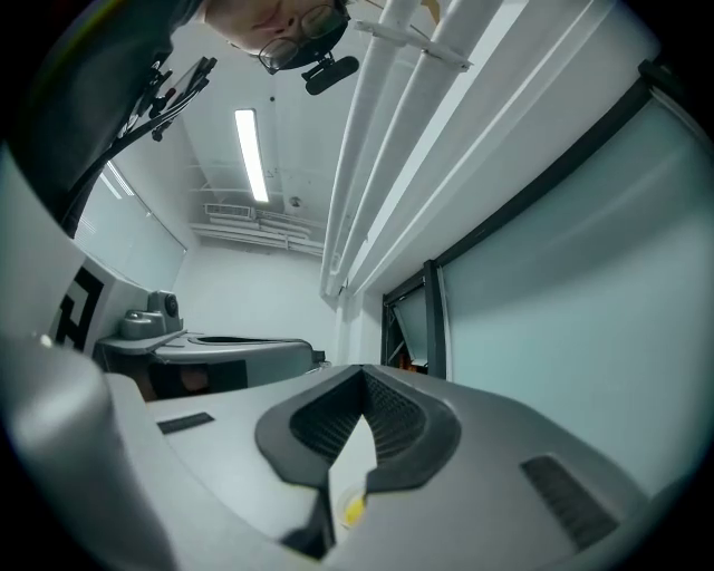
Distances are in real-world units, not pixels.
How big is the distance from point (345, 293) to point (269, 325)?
1347 mm

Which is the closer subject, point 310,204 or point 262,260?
point 310,204

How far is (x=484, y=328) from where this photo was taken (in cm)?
75.0

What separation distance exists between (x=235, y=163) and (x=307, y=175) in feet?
3.350

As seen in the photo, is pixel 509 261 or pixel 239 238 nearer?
pixel 509 261

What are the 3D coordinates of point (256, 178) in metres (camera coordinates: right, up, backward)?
(-1.186, 1.196, -1.563)

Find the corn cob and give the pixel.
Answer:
[351,511]

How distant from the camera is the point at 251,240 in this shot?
2.486 metres

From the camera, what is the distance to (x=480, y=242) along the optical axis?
2.780 ft

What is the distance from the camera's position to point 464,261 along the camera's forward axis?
959 millimetres

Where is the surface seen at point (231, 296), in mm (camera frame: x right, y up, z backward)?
(-2181, -207, -2456)

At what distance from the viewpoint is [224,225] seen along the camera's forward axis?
7.481 ft

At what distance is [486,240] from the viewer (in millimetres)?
802

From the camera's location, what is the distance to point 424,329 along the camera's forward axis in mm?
1453

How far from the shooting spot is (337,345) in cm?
220.2

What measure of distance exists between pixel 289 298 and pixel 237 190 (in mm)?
1894

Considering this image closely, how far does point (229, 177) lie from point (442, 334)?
10.476 ft

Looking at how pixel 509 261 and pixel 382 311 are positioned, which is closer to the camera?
pixel 509 261
